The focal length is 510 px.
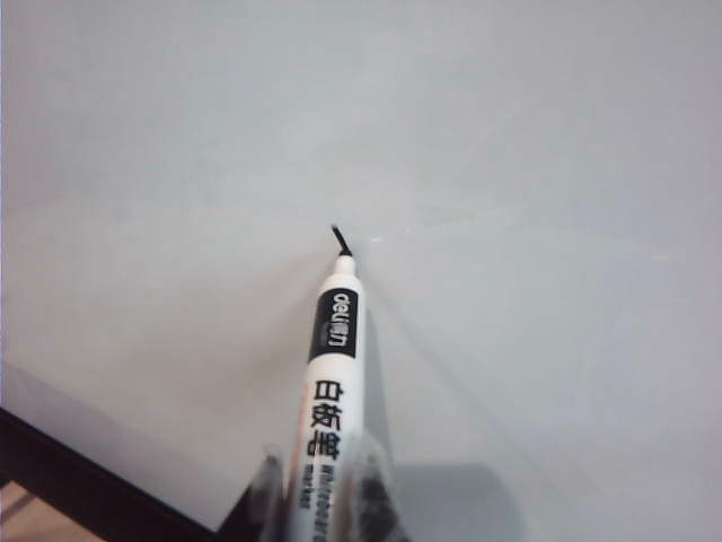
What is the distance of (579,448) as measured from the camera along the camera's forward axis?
0.170 metres

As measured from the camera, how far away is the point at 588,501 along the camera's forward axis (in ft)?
0.570

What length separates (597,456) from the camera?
0.168 meters

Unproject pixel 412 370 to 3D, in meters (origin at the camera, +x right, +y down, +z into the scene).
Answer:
(0.017, 0.039, 0.196)

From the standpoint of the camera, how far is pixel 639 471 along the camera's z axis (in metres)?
0.164

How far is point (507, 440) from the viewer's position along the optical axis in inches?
7.17

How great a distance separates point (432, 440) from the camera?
199 millimetres

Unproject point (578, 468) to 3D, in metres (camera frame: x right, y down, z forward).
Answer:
(0.070, 0.066, 0.172)

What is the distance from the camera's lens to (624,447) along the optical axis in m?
0.164

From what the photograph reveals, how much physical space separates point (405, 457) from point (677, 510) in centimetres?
9.4

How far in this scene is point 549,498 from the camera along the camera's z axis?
18.0 centimetres

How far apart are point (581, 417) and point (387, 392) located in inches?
2.80

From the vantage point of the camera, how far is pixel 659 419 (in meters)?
0.158

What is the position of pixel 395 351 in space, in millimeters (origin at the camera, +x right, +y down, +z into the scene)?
(11, 32, 198)
